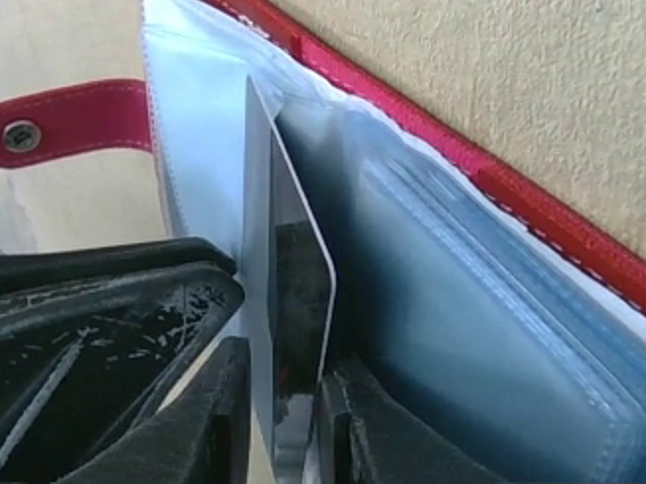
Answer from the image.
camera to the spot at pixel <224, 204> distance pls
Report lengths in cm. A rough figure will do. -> 18 centimetres.
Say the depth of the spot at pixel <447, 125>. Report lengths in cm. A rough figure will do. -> 11 centimetres.
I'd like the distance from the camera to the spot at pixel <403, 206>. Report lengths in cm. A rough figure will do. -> 11 centimetres.
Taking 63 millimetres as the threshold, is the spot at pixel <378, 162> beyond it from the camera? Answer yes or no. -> Yes.
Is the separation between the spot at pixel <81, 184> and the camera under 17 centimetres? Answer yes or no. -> No.
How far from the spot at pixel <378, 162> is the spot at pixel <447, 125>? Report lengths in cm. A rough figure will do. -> 1 centimetre.
